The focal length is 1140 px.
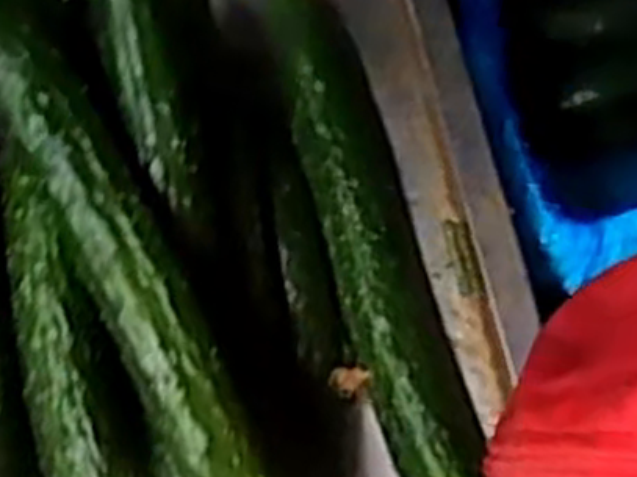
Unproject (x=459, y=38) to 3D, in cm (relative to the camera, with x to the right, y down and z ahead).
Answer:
(7.0, -10.0, 56.6)

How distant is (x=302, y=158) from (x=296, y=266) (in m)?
0.056

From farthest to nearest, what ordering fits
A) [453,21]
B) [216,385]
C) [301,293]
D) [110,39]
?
[453,21] > [301,293] > [110,39] > [216,385]

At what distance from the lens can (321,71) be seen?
52.3cm

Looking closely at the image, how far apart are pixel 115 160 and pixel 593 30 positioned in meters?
0.374

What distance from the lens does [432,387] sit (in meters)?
0.477

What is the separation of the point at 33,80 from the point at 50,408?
0.395 ft

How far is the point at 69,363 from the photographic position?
0.420m

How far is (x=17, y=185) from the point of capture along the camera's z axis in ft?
1.453

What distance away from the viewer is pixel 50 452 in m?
0.416

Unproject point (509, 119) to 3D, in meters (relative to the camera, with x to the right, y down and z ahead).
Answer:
(0.096, -0.060, 0.573)

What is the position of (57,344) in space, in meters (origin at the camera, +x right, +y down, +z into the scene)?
(-0.096, 0.039, 0.422)

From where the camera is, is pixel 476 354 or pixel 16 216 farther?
pixel 476 354

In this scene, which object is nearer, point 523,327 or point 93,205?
point 93,205

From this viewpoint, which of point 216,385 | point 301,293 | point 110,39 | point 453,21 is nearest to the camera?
point 216,385

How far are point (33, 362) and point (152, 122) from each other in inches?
3.92

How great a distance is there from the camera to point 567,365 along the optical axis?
0.345 meters

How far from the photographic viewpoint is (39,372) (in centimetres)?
41.9

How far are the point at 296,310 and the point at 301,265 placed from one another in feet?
0.069

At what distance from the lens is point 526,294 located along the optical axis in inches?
19.57

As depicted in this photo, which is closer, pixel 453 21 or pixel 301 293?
pixel 301 293

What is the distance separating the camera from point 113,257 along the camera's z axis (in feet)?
1.319

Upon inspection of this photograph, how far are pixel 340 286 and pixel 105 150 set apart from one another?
0.131 meters
